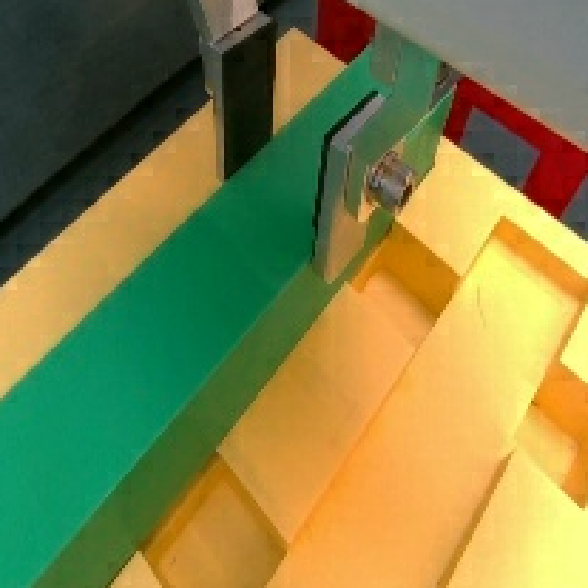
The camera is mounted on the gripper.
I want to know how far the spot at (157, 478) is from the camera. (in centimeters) Roughly 11.8 centimetres
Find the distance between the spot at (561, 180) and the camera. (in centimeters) Roughly 21.5 centimetres
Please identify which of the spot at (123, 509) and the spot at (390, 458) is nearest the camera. The spot at (123, 509)
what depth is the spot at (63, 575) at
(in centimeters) Roughly 10.0 centimetres
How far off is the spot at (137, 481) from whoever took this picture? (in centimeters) Roughly 10.9 centimetres
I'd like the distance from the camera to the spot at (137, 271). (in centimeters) Roughly 12.6 centimetres
